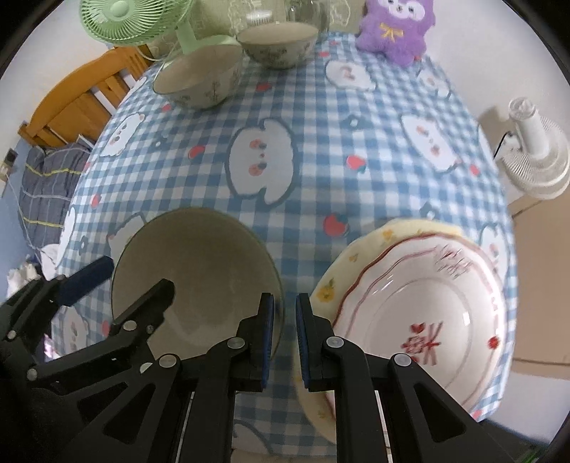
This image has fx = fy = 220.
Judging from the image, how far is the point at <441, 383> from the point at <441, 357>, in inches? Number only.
1.1
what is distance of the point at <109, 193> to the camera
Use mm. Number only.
235
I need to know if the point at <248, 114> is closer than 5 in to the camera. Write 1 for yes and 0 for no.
0
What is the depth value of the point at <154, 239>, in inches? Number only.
5.3
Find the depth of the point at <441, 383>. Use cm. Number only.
13.0
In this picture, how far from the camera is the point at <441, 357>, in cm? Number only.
13.7
